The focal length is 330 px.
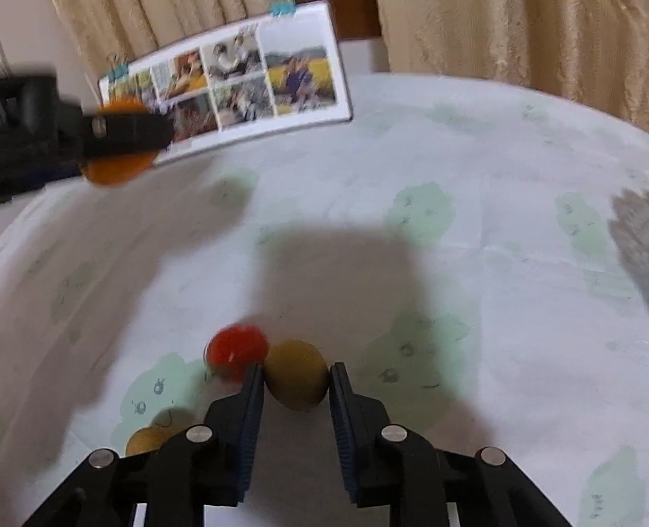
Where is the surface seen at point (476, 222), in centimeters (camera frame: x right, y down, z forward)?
(9.7, -2.8, 19.2)

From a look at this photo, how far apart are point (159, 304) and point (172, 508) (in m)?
0.158

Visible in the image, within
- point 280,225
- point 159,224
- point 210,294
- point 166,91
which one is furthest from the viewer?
point 166,91

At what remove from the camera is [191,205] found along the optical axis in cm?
26.4

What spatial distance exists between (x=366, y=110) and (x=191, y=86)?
20.3 centimetres

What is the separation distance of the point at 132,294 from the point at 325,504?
178 mm

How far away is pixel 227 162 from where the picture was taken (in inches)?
12.26

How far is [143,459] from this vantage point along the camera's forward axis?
65 millimetres

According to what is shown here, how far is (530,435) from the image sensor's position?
0.326ft

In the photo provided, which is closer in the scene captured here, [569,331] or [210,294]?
[569,331]

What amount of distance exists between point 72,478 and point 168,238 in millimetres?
211

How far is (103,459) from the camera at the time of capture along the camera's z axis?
5.5 centimetres

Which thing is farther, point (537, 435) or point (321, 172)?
point (321, 172)

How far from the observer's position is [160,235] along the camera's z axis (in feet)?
0.784

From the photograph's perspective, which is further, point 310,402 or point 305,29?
point 305,29

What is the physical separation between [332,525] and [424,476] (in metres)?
0.059

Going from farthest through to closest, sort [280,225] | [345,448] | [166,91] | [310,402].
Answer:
[166,91]
[280,225]
[310,402]
[345,448]

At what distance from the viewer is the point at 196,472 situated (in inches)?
2.37

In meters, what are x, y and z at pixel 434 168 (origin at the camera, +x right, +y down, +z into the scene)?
(0.088, -0.076, 0.242)

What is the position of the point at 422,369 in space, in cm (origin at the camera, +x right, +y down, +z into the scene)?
(4.3, 4.5, 13.1)

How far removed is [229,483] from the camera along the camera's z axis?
2.34 inches

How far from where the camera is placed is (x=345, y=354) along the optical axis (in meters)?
0.143

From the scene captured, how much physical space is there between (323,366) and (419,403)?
43 millimetres
